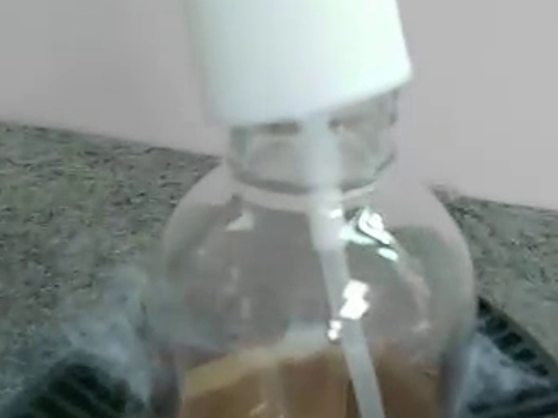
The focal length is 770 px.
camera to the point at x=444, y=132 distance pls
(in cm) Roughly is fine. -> 25
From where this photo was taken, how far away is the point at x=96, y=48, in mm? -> 253
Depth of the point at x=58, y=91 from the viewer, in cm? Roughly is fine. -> 27
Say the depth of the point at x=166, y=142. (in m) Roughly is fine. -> 0.27
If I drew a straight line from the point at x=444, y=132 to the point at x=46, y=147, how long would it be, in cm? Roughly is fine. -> 13
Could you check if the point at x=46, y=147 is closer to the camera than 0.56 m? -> Yes
